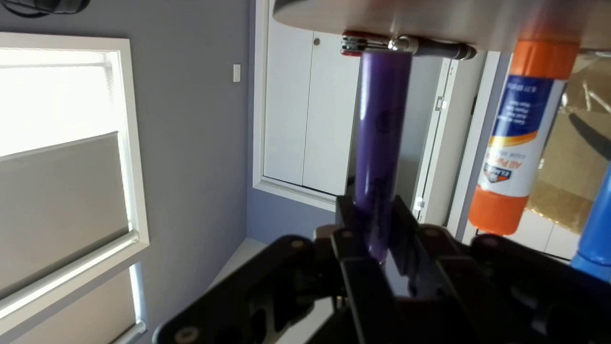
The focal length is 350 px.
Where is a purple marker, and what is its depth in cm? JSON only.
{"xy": [384, 66], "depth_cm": 11.7}
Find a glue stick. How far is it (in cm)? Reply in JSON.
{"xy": [544, 59], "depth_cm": 16.7}
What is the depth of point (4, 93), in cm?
128.5
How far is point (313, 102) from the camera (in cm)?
243.0
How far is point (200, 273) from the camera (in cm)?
246.2
